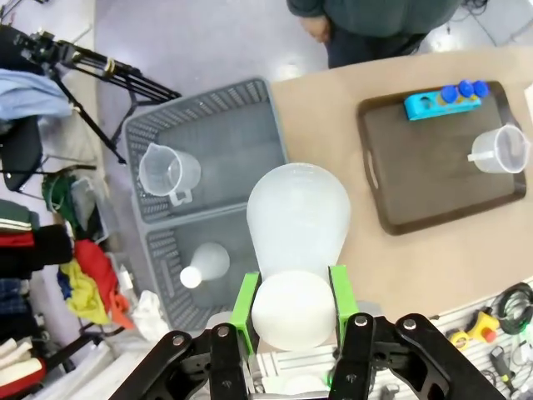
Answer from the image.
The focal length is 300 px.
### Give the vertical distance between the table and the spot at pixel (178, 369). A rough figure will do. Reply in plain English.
Its height is 55 cm.

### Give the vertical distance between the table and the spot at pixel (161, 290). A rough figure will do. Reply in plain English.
It's 12 cm up.

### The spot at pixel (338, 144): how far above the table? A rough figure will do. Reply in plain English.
It's 0 cm up.

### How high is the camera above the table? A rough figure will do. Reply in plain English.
It's 64 cm up.

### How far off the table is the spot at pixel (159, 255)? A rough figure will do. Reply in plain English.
It's 9 cm up.

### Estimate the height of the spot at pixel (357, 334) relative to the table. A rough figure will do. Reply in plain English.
Its height is 54 cm.

